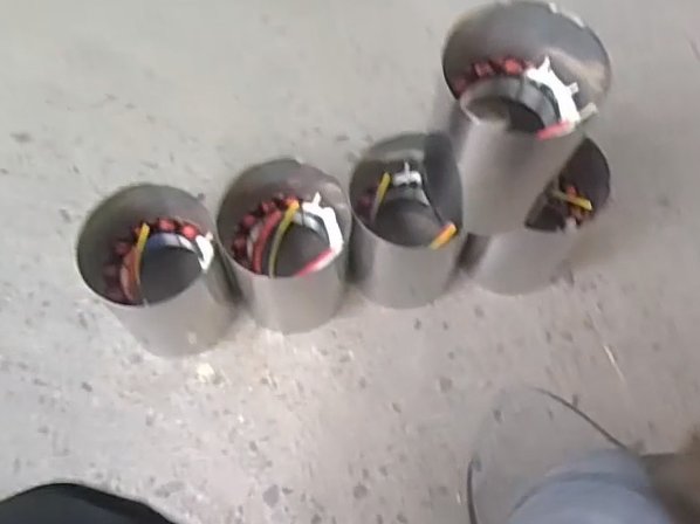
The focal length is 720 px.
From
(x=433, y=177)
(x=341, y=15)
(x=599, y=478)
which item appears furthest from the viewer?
(x=341, y=15)

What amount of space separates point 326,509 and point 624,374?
33.9 centimetres

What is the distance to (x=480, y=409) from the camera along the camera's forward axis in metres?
0.736

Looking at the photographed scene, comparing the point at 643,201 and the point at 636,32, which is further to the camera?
the point at 636,32

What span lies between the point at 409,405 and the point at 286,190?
0.253 metres

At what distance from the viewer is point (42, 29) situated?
3.004 feet

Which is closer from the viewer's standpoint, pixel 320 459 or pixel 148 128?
pixel 320 459

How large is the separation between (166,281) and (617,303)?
48.4 centimetres

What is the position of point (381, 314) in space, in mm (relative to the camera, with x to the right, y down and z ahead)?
(33, 56, 781)

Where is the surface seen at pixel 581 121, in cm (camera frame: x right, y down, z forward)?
(17.9, -10.9, 56.0)

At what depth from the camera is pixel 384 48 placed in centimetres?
91.6

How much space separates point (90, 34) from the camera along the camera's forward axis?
2.998 ft

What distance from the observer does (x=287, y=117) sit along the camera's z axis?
0.873 meters

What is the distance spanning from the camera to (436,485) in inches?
27.97

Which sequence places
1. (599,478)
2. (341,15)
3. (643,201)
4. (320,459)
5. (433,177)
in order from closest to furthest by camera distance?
(599,478) → (433,177) → (320,459) → (643,201) → (341,15)

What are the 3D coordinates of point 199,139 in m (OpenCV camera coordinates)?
(-0.179, -0.145, 0.861)

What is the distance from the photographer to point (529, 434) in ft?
2.392

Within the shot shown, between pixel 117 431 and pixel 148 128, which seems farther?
pixel 148 128

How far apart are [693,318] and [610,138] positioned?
22.8cm

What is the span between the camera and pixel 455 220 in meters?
0.656

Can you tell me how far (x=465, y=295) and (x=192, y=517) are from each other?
14.09 inches

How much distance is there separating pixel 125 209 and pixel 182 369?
18.6cm

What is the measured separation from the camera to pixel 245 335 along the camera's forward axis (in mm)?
765
